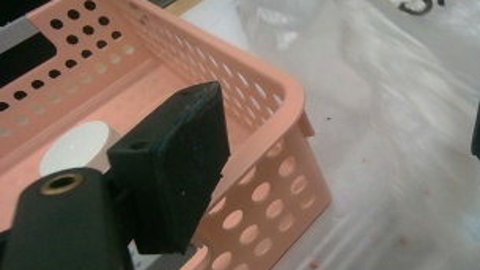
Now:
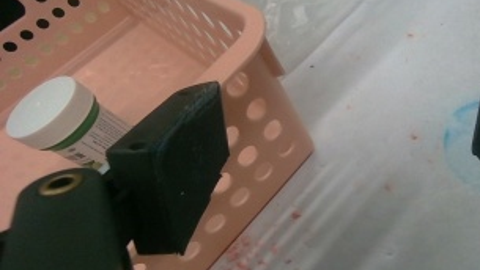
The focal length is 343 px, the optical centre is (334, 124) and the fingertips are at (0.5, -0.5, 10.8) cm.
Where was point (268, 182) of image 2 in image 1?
[289, 233]
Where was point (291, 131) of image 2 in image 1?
[314, 184]
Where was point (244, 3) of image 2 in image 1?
[284, 73]
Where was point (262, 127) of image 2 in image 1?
[289, 183]
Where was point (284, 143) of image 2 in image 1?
[306, 196]
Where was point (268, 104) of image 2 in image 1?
[297, 161]
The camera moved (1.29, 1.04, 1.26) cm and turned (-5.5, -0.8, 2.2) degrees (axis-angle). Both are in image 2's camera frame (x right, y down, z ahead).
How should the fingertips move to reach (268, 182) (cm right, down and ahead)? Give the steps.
Match in image 1: (289, 233)
Lens distortion: small
With the camera's turn undone = (289, 233) rotated by (5.5, 0.8, -2.2) degrees = (298, 199)
Parallax in x = 298 - 268 = 30 px
Pixels from centre = 298 - 334 = -36 px
Depth = (focal length * move right - pixels from centre * move ahead) / parallax = (343 * 1.29 - (-36) * 1.26) / 30 = (442.47 - (-45.36)) / 30 = 487.83 / 30 = 16.3 cm
Right of the camera = (x - centre x) * depth / focal length = (268 - 334) * 16.3 / 343 = -3.1 cm
Down from the camera = (y - centre y) * depth / focal length = (182 - 124) * 16.3 / 343 = 2.8 cm
From the fingertips = (right, down, depth) - fingertips = (-3.1, 2.8, 16.3) - (0.5, -0.5, 10.8) = (-3.6, 3.3, 5.5) cm
Would closing now pinch that exact spot? no
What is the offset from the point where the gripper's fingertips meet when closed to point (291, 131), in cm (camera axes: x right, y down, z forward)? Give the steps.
Match in image 1: (314, 184)
Lens distortion: small
With the camera's turn undone = (314, 184) rotated by (5.5, 0.8, -2.2) degrees = (321, 151)
Parallax in x = 321 - 291 = 30 px
Pixels from centre = 321 - 334 = -13 px
Depth = (focal length * move right - pixels from centre * move ahead) / parallax = (343 * 1.29 - (-13) * 1.26) / 30 = (442.47 - (-16.38)) / 30 = 458.85 / 30 = 15.3 cm
Right of the camera = (x - centre x) * depth / focal length = (291 - 334) * 15.3 / 343 = -1.9 cm
Down from the camera = (y - centre y) * depth / focal length = (131 - 124) * 15.3 / 343 = 0.3 cm
From the fingertips = (right, down, depth) - fingertips = (-1.9, 0.3, 15.3) - (0.5, -0.5, 10.8) = (-2.4, 0.8, 4.5) cm
Would closing now pinch that exact spot? no
